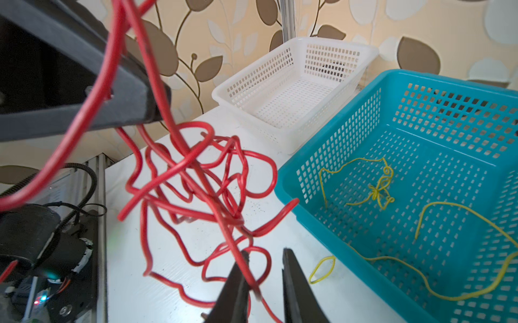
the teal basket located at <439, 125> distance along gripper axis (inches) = 10.3
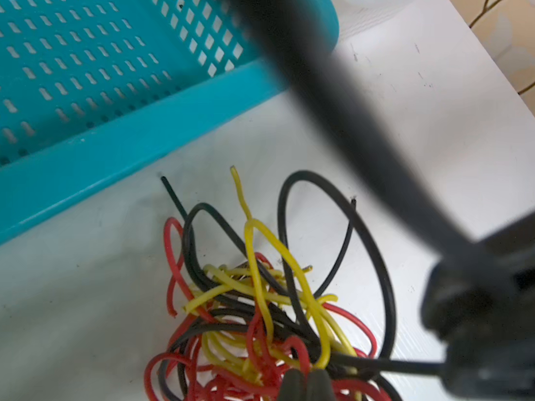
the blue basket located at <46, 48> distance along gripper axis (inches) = 6.4
